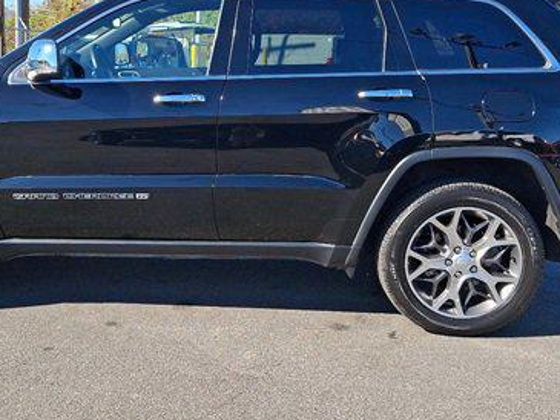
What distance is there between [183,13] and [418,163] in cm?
151

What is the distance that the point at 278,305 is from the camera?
14.7 feet

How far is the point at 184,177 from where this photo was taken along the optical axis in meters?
3.90

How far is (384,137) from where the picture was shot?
155 inches

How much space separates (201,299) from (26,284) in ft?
3.67

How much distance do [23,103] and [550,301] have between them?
334 cm

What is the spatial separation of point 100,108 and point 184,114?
446mm

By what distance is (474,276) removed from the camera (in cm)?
413

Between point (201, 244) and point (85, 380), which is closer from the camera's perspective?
point (85, 380)

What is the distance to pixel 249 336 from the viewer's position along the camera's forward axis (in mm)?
4008

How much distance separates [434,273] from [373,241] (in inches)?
14.5

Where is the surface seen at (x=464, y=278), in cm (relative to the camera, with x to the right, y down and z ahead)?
(96, 36, 412)

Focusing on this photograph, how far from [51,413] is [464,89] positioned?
2.57 meters

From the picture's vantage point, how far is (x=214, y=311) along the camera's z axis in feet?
14.2

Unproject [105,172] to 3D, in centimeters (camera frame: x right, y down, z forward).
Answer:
(-92, -20, 387)

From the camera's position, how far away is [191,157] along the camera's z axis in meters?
3.88

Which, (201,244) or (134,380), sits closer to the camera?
(134,380)

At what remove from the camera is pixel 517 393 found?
358 centimetres

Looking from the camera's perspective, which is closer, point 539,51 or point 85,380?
point 85,380

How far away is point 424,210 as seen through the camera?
13.3ft

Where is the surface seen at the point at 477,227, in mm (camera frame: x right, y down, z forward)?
(1043, 88, 4130)
